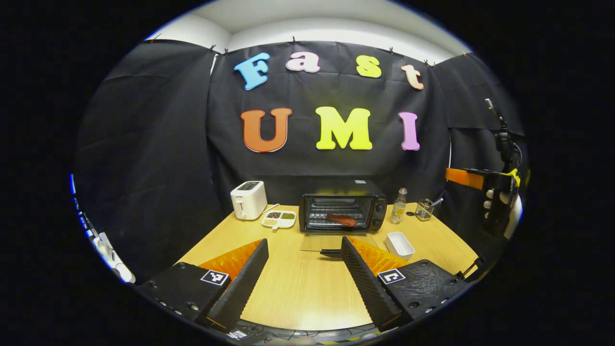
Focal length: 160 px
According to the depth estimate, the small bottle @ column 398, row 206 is 58.3 centimetres from the camera.
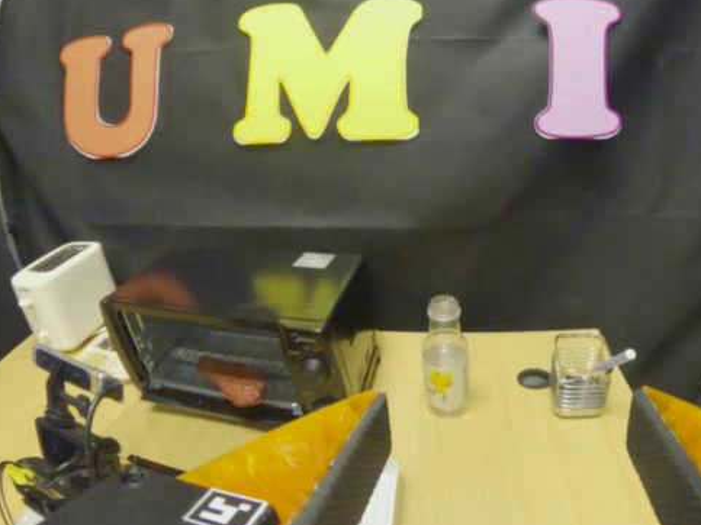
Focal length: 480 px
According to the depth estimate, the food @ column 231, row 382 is 62.3 centimetres from the camera.
